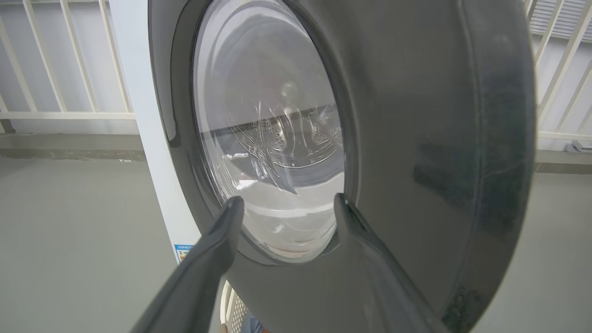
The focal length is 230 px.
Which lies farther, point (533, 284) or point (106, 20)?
point (106, 20)

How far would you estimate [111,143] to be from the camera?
123.6cm

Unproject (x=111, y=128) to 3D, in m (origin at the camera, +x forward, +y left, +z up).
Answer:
(1.324, 1.092, 0.197)

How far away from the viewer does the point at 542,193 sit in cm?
109.9

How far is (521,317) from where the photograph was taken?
0.540 m

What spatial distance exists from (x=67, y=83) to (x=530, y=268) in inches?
83.72

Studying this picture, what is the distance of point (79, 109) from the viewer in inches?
47.16

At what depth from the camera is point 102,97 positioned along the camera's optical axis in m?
1.185

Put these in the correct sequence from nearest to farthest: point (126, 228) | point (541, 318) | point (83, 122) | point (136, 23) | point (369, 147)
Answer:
point (369, 147), point (136, 23), point (541, 318), point (126, 228), point (83, 122)

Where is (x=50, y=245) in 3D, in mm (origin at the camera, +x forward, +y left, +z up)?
(678, 777, -268)

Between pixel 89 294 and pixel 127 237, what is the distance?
0.684 ft

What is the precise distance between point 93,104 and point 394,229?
1.595m

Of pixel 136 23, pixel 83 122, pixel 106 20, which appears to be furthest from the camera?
pixel 83 122

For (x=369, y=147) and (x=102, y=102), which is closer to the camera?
(x=369, y=147)

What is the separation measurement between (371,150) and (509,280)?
879 mm

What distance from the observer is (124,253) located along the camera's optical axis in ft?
2.212

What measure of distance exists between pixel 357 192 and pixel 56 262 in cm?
93.4

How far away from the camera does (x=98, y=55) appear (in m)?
1.091

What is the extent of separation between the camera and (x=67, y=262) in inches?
24.79

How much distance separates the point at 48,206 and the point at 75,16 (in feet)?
2.885

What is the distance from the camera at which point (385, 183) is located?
10.9 centimetres

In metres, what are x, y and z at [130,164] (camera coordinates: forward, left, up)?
(1.186, 0.873, -0.019)

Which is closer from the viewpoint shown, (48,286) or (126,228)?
(48,286)
